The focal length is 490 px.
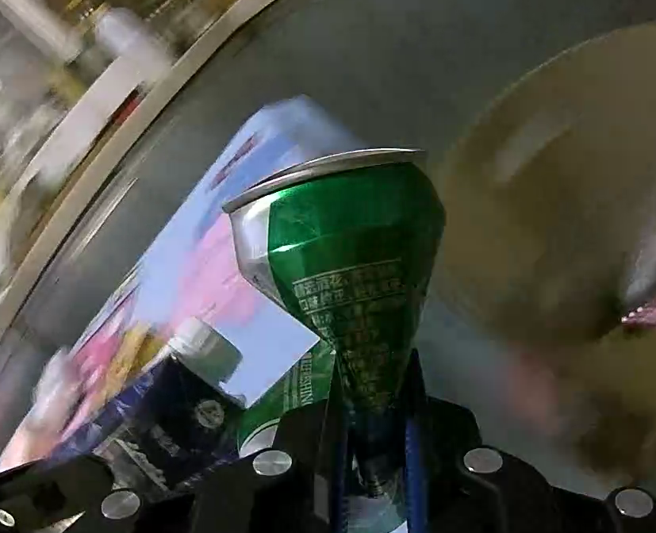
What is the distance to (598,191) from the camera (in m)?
0.277

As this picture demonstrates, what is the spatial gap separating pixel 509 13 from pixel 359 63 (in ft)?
1.121

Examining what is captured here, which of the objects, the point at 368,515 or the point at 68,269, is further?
the point at 68,269

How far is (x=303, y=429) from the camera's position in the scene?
0.091m

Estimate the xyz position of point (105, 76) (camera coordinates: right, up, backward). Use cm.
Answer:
(-66.9, 54.8, -124.7)

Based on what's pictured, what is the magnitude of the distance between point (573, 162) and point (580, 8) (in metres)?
0.197

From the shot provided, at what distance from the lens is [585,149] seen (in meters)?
0.276

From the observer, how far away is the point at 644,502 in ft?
0.193

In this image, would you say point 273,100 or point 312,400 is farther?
point 273,100

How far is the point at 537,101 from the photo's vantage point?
0.893ft

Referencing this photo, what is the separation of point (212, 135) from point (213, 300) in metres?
0.699

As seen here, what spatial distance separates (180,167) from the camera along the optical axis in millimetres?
942

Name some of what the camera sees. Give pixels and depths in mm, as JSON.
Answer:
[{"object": "crushed green can", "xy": [349, 263], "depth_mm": 95}]

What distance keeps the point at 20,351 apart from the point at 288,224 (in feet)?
3.311

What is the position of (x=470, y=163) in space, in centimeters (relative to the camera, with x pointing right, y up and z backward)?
(8.8, 6.4, -28.7)

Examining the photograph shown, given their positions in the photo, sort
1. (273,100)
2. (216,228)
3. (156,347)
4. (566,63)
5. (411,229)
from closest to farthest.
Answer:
(411,229) < (566,63) < (156,347) < (216,228) < (273,100)

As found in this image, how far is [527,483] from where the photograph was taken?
0.224 feet

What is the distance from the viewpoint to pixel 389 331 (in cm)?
9.5
